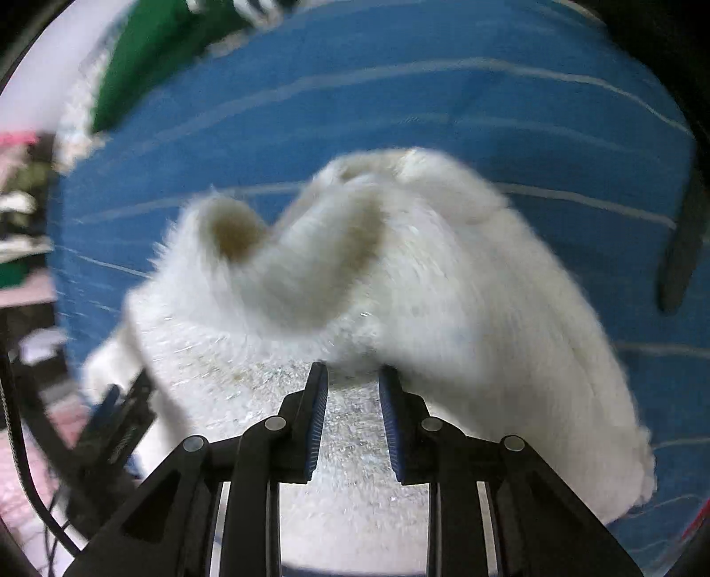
what is distance between the surface at (420,96) and the surface at (400,428)
1: 18.9 cm
2: 13.2 cm
Answer: 2: 13.2 cm
Estimate, in the real 3D scene, the distance from the surface at (299,440) to the surface at (409,119).
1: 27.9 cm
2: 13.1 cm
Answer: 2: 13.1 cm
how much further back is the surface at (129,240) compared to the surface at (420,96)
1: 4.3 cm
2: 6.4 cm
3: 9.7 cm
Answer: 3: 9.7 cm
Looking at this photo, what's the depth of the surface at (507,452)?
1: 6.2 cm
2: 3.6 cm
Answer: 1: 6.2 cm
What's the depth of the surface at (409,119) in this frame?
1: 3.0 cm
2: 4.5 cm
3: 6.8 cm
4: 10.1 cm
Answer: 4: 10.1 cm
How far off is the surface at (129,240) from the surface at (507,452)?
1: 30.5 cm
2: 56.1 cm
3: 103.3 cm
4: 16.6 cm
Answer: 1: 30.5 cm
